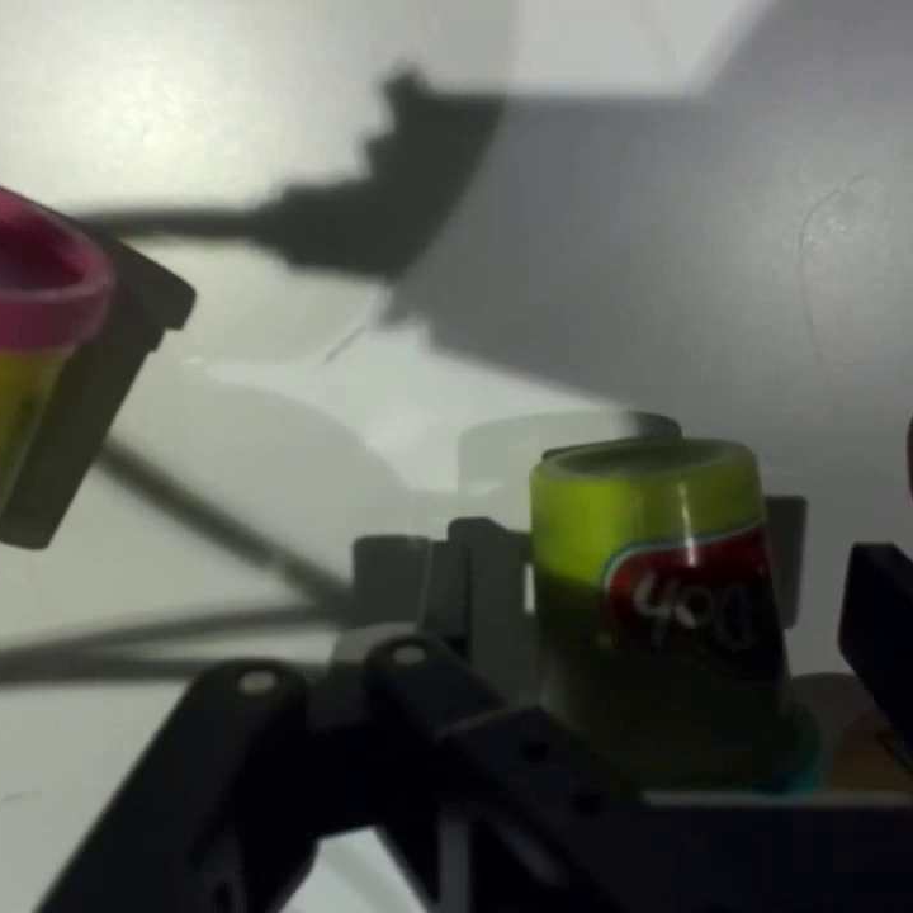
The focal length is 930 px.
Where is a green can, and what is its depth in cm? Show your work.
Location: (671, 623)
Edge pixels: (532, 637), (776, 603)
Size in the image = √((776 - 532)² + (637 - 603)²) = 246 px
Physical size ≈ 3.9 cm
Depth = focal length · physical size / size in the image = 930 · 3.9 / 246 = 14.7 cm
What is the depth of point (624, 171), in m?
0.160
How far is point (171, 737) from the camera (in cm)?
10.3
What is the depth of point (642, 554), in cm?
13.9
